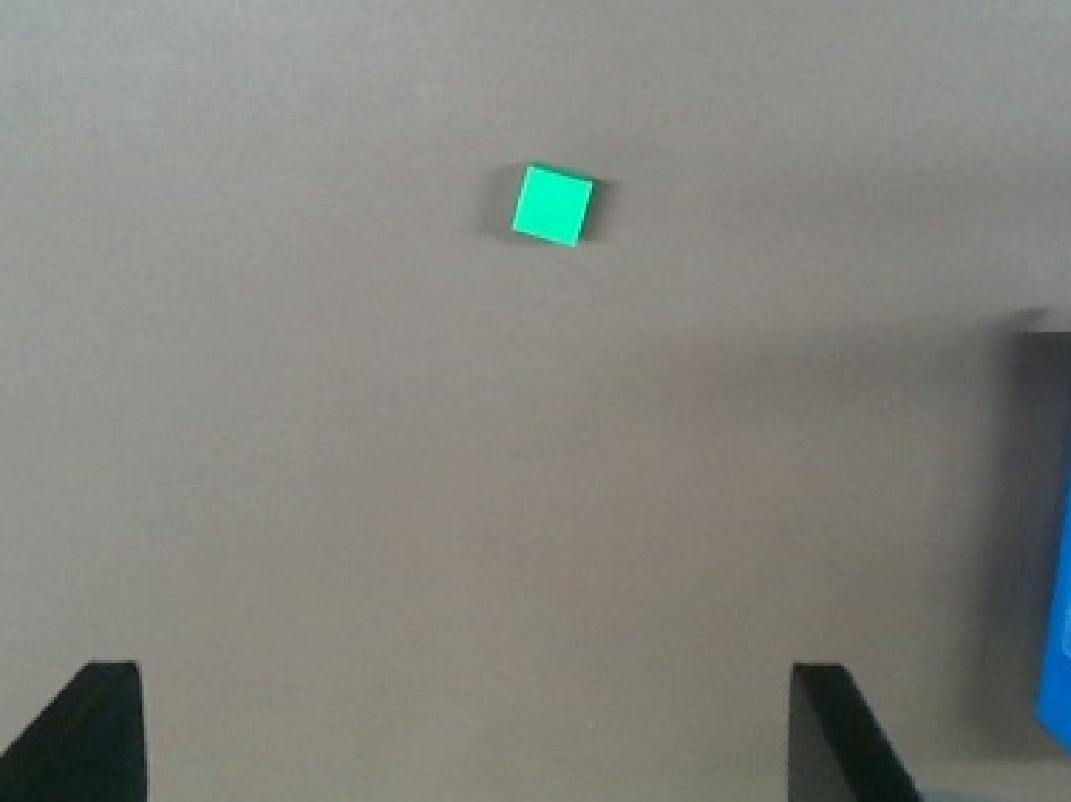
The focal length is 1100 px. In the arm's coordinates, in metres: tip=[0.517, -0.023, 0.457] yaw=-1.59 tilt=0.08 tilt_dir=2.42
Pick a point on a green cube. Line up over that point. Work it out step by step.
Green cube: at (556, 205)
Going straight down, the gripper lands at: (565, 308)
Gap right in the image ≈ -0.002 m
Gap up in the image ≈ 0.058 m
Image right, in the arm's axes = (cos(yaw), sin(yaw)) = (cos(-1.59), sin(-1.59)) = (-0.019, -1.000)
Image up, in the arm's axes = (-sin(yaw), cos(yaw)) = (1.000, -0.019)
Move = gap right * image right + gap up * image up = -0.002 * (-0.019, -1.000) + 0.058 * (1.000, -0.019) = (0.058, 0.001) m
New position = tip + move = (0.517, -0.023) + (0.058, 0.001) = (0.575, -0.022) m
Distance to move = sqrt(0.058^2 + 0.001^2) = 0.058 m
Lined up to begin with (within 0.02 m)? 0.058 >= 0.02, so no
